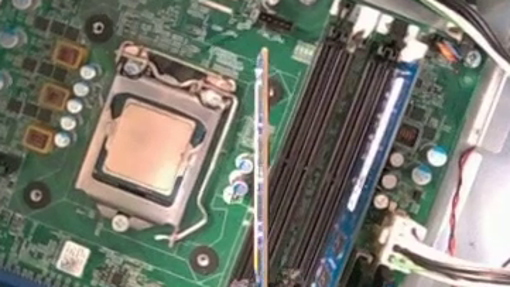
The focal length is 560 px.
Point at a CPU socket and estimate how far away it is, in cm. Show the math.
Pixel: (168, 109)
Edges: (127, 216), (183, 64)
Apparent size = √((183 - 127)² + (216 - 64)²) = 162 px
Real size ≈ 6.7 cm
Depth = focal length × real size / apparent size = 560 × 6.7 / 162 = 23.2 cm
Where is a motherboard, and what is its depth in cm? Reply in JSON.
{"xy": [47, 133], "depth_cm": 22.8}
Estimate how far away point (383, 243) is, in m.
0.215
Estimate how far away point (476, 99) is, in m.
0.241
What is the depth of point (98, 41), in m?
0.233
